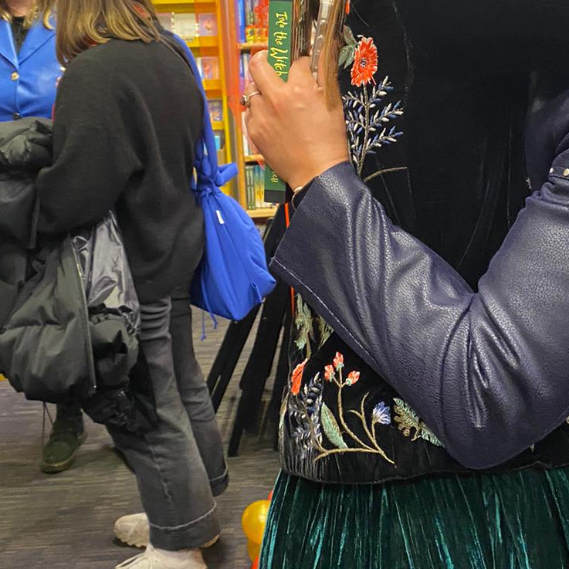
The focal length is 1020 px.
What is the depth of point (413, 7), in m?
1.016
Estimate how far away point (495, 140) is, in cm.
105.2
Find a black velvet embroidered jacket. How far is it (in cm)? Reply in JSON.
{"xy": [473, 110], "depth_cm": 104.1}
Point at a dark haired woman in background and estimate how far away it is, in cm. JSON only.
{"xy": [150, 232], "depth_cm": 213.1}
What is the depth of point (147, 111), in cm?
205.2
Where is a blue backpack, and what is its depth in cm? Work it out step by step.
Position in the image: (225, 235)
Edge pixels: (180, 42), (239, 319)
Size in the image = √((239 - 180)² + (319 - 42)²) = 283 px
True size ≈ 63.3 cm
Depth = focal length × true size / size in the image = 1020 × 63.3 / 283 = 228.1 cm
